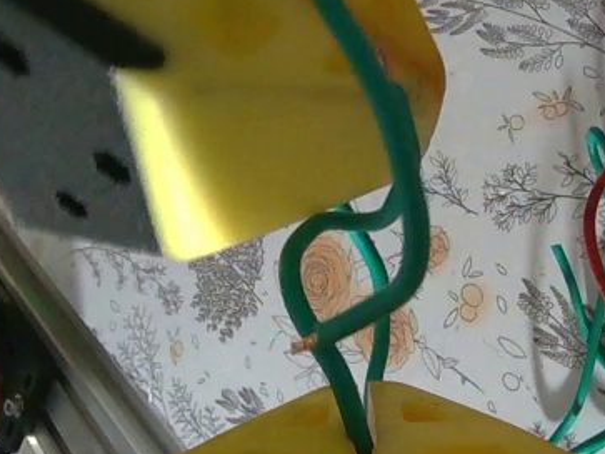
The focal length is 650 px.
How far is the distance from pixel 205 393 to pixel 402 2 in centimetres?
27.2

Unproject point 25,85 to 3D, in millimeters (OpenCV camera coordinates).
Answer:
(-32, -16, 76)

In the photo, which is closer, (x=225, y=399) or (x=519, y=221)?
(x=519, y=221)

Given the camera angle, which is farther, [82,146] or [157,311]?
[157,311]

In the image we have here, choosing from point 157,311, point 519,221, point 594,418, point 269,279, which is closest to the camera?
point 594,418

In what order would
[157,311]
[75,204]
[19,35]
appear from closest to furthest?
[19,35] → [75,204] → [157,311]

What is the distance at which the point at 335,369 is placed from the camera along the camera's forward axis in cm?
8.1

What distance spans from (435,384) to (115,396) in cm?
21.0

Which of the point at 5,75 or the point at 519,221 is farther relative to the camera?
the point at 519,221

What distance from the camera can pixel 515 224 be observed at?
225mm

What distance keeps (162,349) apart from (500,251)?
200mm

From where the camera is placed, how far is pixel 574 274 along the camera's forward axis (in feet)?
0.686

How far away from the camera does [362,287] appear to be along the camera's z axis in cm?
26.9

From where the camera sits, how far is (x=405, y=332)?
25.2cm

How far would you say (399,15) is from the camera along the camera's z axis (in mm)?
87

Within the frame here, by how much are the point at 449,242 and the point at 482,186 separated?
25 mm

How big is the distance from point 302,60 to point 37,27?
2.8 cm

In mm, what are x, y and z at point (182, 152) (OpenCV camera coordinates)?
(-13, -8, 72)

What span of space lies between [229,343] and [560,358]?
16.2cm

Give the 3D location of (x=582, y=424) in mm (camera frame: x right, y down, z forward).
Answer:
(89, 62, 204)

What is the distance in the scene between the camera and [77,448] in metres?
0.403

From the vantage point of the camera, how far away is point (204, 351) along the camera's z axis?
0.332 metres

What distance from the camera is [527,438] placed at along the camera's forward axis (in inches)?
2.90
